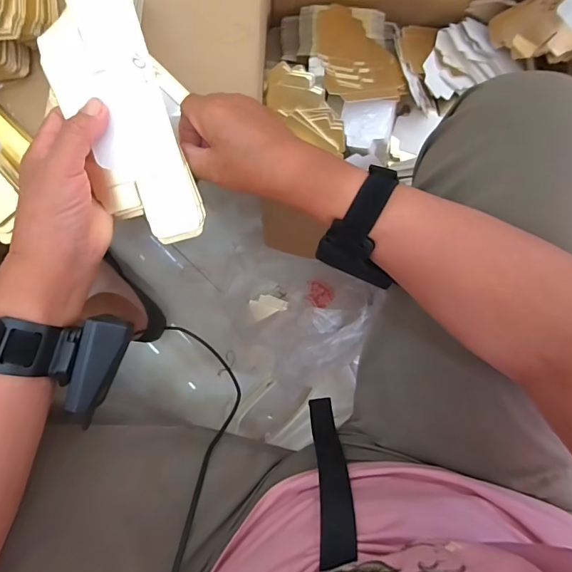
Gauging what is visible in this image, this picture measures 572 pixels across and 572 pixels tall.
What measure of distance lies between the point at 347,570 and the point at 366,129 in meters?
0.542

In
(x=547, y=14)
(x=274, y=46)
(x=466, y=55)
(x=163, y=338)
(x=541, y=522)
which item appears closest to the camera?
(x=541, y=522)

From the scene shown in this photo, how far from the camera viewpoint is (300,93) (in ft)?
1.919

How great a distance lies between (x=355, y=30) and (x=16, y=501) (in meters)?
0.717

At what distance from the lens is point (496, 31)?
2.037ft

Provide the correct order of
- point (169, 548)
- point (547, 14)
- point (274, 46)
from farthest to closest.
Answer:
point (274, 46)
point (547, 14)
point (169, 548)

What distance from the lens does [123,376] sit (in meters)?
0.793

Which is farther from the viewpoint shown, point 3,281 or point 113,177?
point 113,177

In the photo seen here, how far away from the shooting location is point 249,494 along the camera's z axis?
0.413 metres

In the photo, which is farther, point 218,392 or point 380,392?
point 218,392

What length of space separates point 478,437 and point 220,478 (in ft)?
0.790

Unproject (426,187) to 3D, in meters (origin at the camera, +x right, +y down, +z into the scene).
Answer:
(0.122, -0.087, 0.343)

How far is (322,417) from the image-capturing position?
17.71 inches

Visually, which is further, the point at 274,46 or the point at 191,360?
the point at 191,360

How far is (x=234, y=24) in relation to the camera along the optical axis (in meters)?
0.450

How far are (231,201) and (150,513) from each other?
526mm

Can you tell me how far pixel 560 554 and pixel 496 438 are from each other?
132 millimetres

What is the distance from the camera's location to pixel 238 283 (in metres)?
0.657

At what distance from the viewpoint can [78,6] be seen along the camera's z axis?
0.277 m

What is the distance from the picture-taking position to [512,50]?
23.66 inches

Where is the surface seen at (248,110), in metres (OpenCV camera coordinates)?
(-0.029, -0.138, 0.300)

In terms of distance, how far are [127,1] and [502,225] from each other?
312 mm

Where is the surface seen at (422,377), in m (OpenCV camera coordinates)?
(0.121, 0.078, 0.369)
